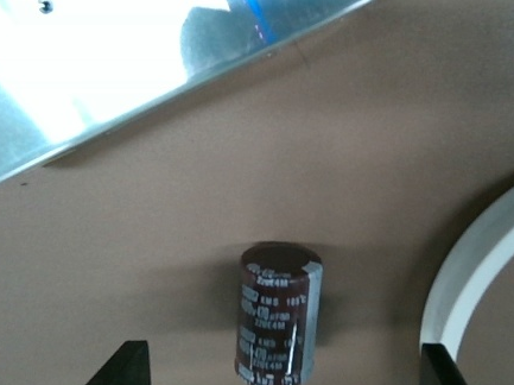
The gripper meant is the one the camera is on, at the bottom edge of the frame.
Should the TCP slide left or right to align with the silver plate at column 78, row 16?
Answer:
left
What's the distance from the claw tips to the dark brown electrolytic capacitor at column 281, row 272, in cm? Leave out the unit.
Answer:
3.7
